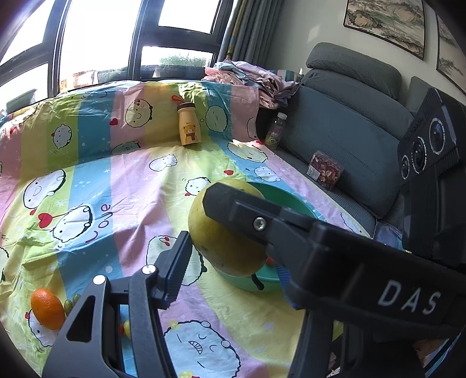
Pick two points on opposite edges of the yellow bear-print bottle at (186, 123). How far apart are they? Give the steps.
True span ≈ 6.1 cm
Opposite edges: (178, 124), (198, 122)
Span in pixels = √((198 − 178)² + (124 − 122)²) = 20 px
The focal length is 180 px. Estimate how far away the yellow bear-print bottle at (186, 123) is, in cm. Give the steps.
Depth = focal length × true span / span in pixels = 180 × 6.1 / 20 = 54.9 cm
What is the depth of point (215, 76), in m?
0.664
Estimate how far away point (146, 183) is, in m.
0.367
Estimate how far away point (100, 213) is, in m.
0.270
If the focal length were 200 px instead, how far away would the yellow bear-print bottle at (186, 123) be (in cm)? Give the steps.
Depth = focal length × true span / span in pixels = 200 × 6.1 / 20 = 61.0 cm
